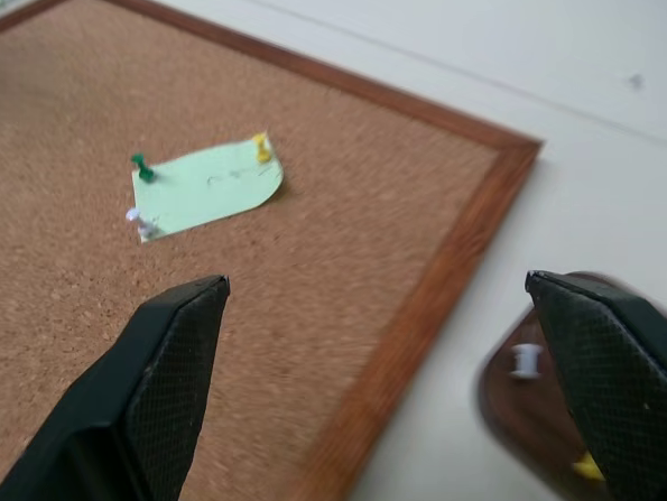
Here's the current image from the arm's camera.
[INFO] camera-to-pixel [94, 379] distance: 6cm
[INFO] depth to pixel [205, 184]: 23cm
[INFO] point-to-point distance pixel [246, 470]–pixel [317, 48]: 27cm
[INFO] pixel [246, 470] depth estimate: 15cm
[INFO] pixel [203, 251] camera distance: 21cm
